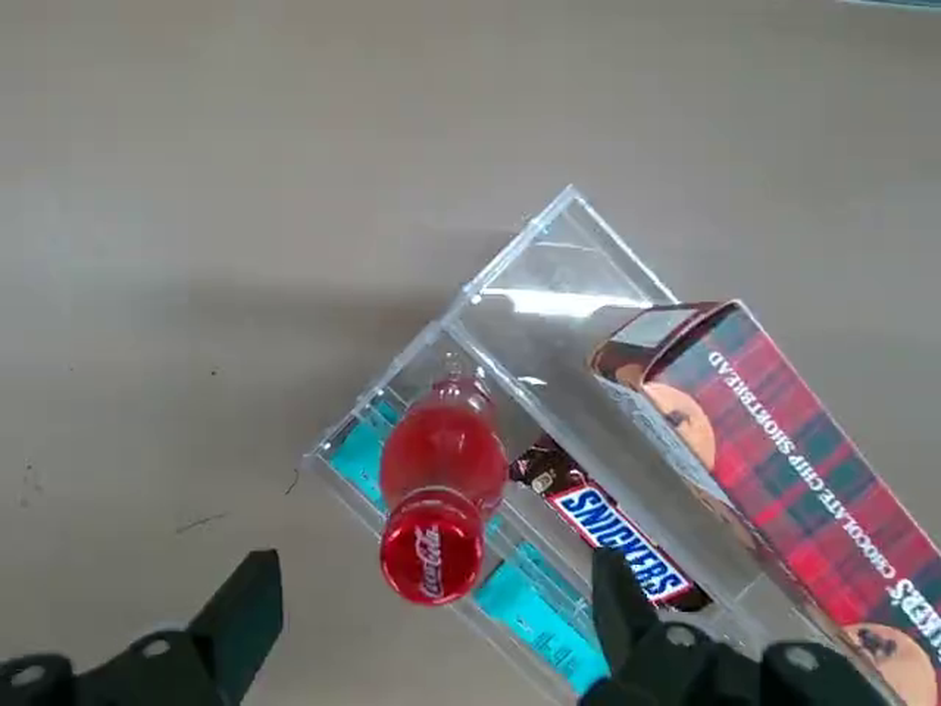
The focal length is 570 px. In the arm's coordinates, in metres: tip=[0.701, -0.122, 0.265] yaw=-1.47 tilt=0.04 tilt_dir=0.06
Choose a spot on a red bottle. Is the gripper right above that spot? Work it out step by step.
Red bottle: at (446, 466)
Spot straight below the gripper: (441, 555)
Offset right in the image ≈ 0.000 m
Offset up in the image ≈ 0.015 m
Image right, in the arm's axes = (cos(yaw), sin(yaw)) = (cos(-1.47), sin(-1.47)) = (0.101, -0.995)
Image up, in the arm's axes = (-sin(yaw), cos(yaw)) = (0.995, 0.101)
Move = offset right · image right + offset up · image up = 0.000 · (0.101, -0.995) + 0.015 · (0.995, 0.101) = (0.015, 0.002) m
New position = tip + move = (0.701, -0.122) + (0.015, 0.002) = (0.716, -0.120) m
Length of the move = √(0.015² + 0.002²) = 0.015 m
Lined up (within 0.02 m)? 0.015 < 0.02, so yes
